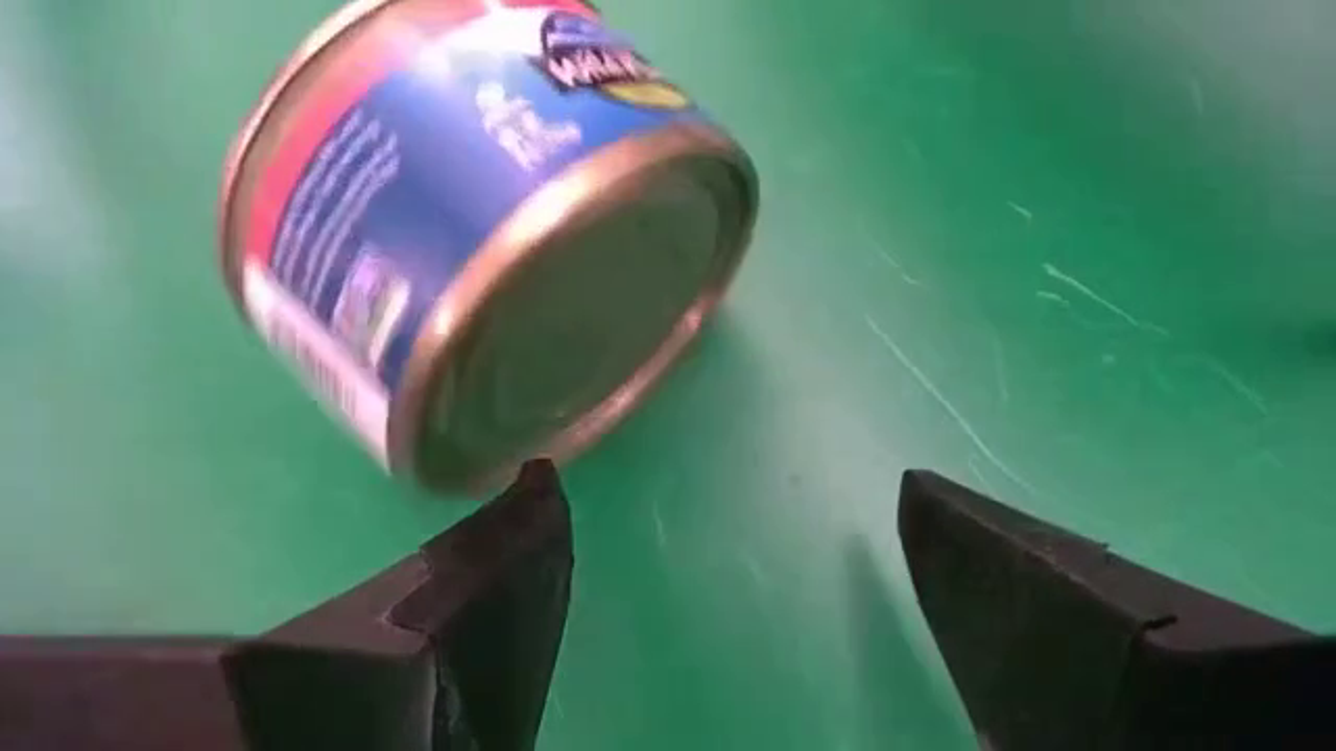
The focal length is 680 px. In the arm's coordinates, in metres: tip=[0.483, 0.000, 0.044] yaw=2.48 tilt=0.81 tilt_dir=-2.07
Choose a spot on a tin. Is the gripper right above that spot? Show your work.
Tin: pixel (489, 201)
Going straight down, the gripper lands at: (757, 539)
Gap right in the picture ~ -0.032 m
Gap up in the picture ~ 0.032 m
Picture right, in the arm's axes = (cos(yaw), sin(yaw)) = (cos(2.48), sin(2.48)) = (-0.789, 0.614)
Picture up, in the arm's axes = (-sin(yaw), cos(yaw)) = (-0.614, -0.789)
Move = gap right * picture right + gap up * picture up = -0.032 * (-0.789, 0.614) + 0.032 * (-0.614, -0.789) = (0.006, -0.045) m
New position = tip + move = (0.483, 0.000) + (0.006, -0.045) = (0.489, -0.045) m
Distance to move = sqrt(0.006**2 + (-0.045)**2) = 0.045 m
Lined up (within 0.02 m)? 0.045 >= 0.02, so no
